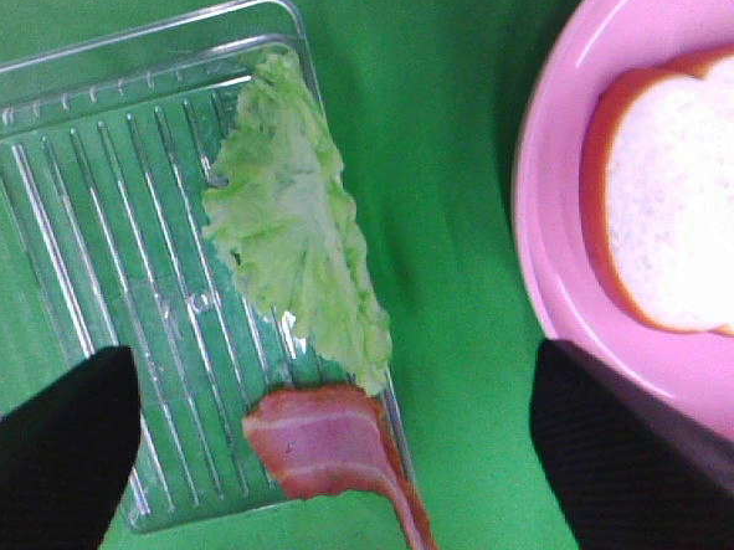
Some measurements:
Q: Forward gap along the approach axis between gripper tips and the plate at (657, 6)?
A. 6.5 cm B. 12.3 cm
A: B. 12.3 cm
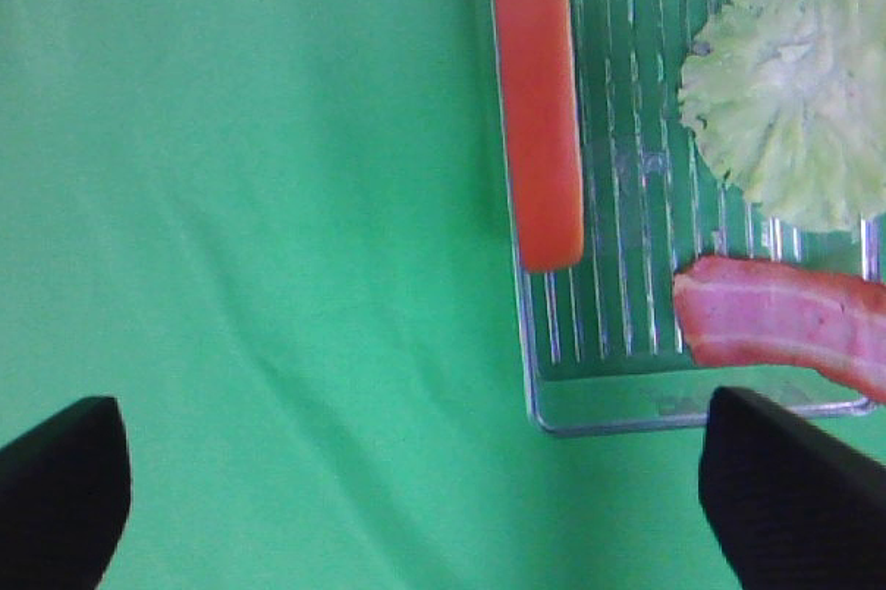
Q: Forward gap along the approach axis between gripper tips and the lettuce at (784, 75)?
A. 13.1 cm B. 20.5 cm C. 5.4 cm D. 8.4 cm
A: B. 20.5 cm
